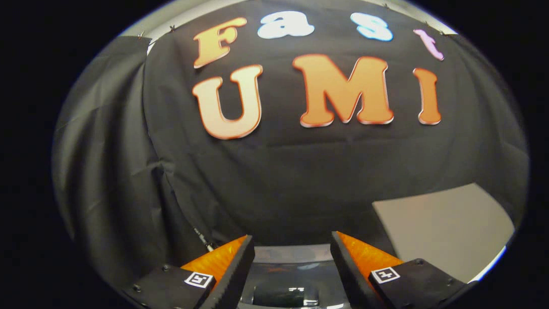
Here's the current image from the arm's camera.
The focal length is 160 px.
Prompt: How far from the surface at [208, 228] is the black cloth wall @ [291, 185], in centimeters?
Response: Around 57.9 cm.

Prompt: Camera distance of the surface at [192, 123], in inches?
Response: Around 25.6 in.

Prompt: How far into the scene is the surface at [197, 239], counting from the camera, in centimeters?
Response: Around 74.7 cm.

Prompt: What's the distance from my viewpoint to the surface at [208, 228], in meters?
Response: Around 0.786 m.

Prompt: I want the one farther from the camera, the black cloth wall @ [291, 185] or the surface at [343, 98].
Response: The black cloth wall @ [291, 185].

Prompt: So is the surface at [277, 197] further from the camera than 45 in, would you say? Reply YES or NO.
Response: NO.

